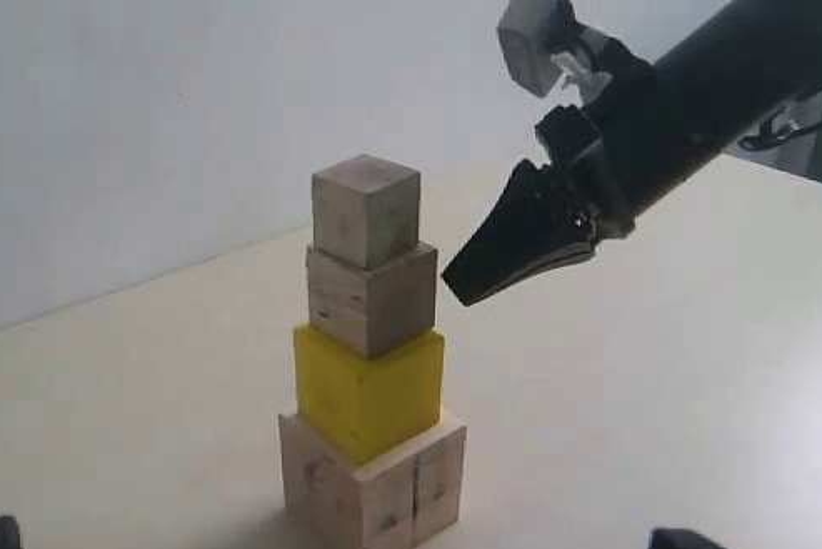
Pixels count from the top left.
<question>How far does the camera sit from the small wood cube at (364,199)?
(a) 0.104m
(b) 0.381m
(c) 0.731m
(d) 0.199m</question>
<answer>b</answer>
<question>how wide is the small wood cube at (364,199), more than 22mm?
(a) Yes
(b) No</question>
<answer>a</answer>
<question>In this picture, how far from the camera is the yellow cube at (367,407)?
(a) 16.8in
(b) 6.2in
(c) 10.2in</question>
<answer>a</answer>
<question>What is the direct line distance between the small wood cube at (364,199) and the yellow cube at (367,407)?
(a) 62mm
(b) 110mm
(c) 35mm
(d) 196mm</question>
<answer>b</answer>
